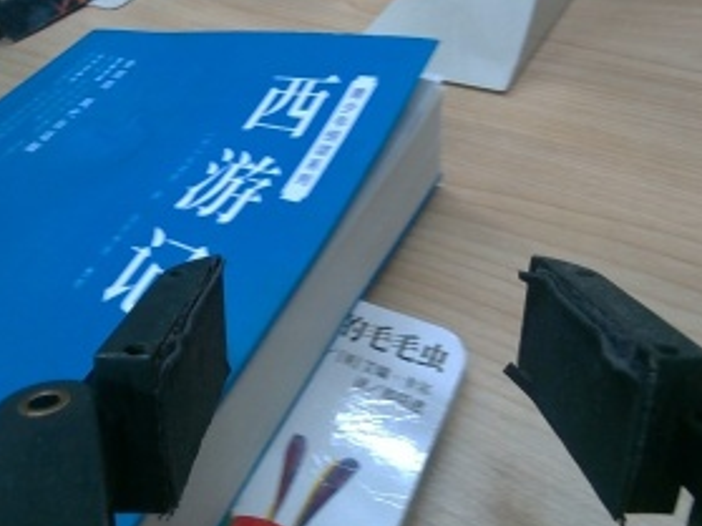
the booklet at pixel (363, 431) → the spot at (111, 376) length:
0.086 m
the blue cover at pixel (99, 210) or the spot at (474, 232) in front:
the blue cover at pixel (99, 210)
depth reading for the spot at (46, 320):
0.132 m
the booklet at pixel (363, 431) camera depth:
0.139 m
